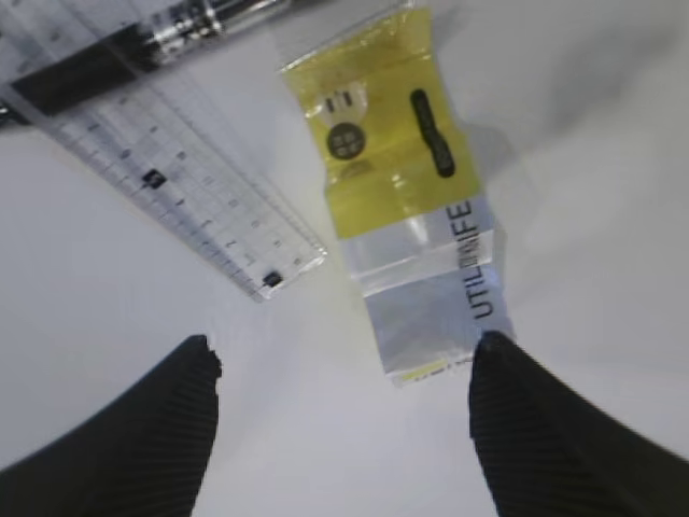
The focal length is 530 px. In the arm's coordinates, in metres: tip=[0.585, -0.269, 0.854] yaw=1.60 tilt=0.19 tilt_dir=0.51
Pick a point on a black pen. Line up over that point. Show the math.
Black pen: at (120, 58)
Spot straight below the gripper: (322, 220)
Gap right in the image ≈ -0.049 m
Gap up in the image ≈ 0.052 m
Image right, in the arm's axes = (cos(yaw), sin(yaw)) = (cos(1.60), sin(1.60)) = (-0.029, 1.000)
Image up, in the arm's axes = (-sin(yaw), cos(yaw)) = (-1.000, -0.029)
Move = gap right * image right + gap up * image up = -0.049 * (-0.029, 1.000) + 0.052 * (-1.000, -0.029) = (-0.051, -0.051) m
Goal = tip + move = (0.585, -0.269) + (-0.051, -0.051) = (0.534, -0.320) m
Length of the move = sqrt((-0.051)^2 + (-0.051)^2) = 0.072 m
Lined up before moving (within 0.02 m)? 0.072 >= 0.02, so no
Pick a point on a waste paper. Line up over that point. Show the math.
Waste paper: at (408, 204)
Spot straight below the gripper: (322, 220)
Gap right in the image ≈ 0.021 m
Gap up in the image ≈ 0.020 m
Image right, in the arm's axes = (cos(yaw), sin(yaw)) = (cos(1.60), sin(1.60)) = (-0.029, 1.000)
Image up, in the arm's axes = (-sin(yaw), cos(yaw)) = (-1.000, -0.029)
Move = gap right * image right + gap up * image up = 0.021 * (-0.029, 1.000) + 0.020 * (-1.000, -0.029) = (-0.021, 0.020) m
Goal = tip + move = (0.585, -0.269) + (-0.021, 0.020) = (0.564, -0.249) m
Length of the move = sqrt((-0.021)^2 + 0.020^2) = 0.029 m
Lined up before moving (within 0.02 m)? 0.029 >= 0.02, so no
